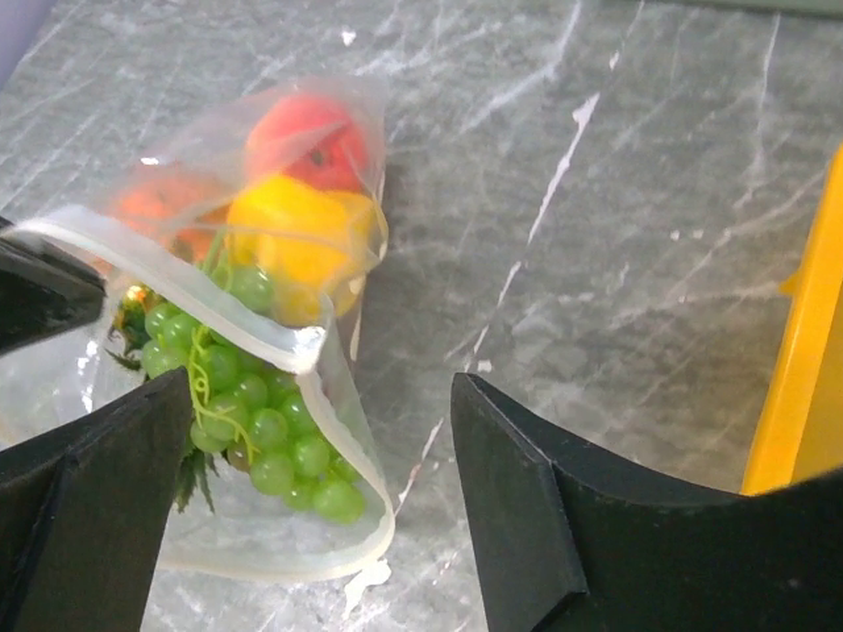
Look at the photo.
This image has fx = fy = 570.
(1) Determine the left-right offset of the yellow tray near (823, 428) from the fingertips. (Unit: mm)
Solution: right: 223
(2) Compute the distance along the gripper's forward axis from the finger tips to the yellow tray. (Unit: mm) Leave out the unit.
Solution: 44
